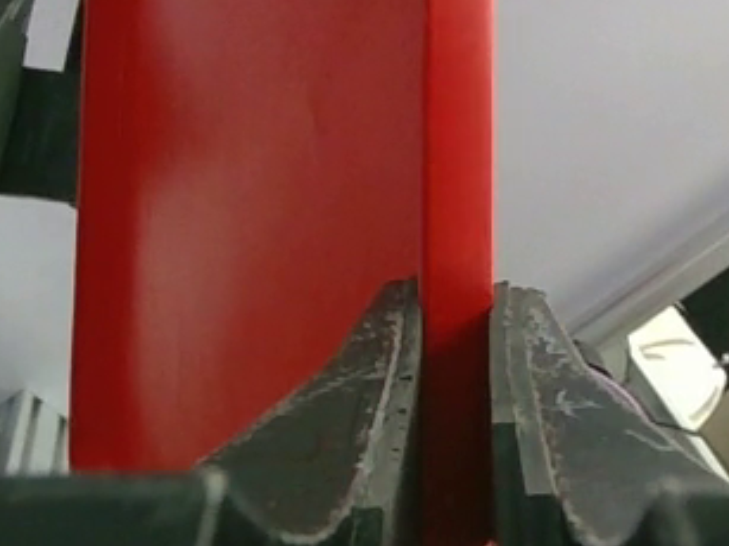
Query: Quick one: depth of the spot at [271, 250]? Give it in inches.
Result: 7.4 in
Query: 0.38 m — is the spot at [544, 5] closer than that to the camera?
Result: No
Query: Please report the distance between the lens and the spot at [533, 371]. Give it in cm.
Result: 10.2 cm
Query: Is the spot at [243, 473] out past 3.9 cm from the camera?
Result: Yes
